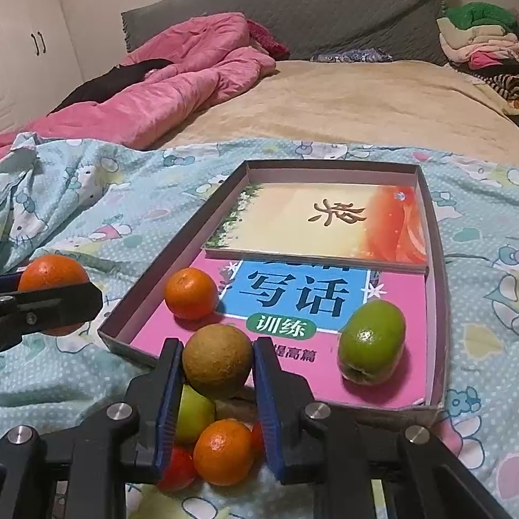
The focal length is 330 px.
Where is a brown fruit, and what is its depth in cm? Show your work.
Location: (217, 359)
Edge pixels: (202, 394), (232, 325)
Size in the image = sqrt((232 - 202)**2 + (394 - 325)**2) = 75 px
True size ~ 2.6 cm
Depth = focal length * true size / size in the image = 330 * 2.6 / 75 = 11.4 cm
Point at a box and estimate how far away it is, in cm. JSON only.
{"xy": [438, 316], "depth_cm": 18.2}
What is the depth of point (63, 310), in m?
0.130
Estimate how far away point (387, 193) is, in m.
0.327
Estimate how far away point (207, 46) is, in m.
1.394
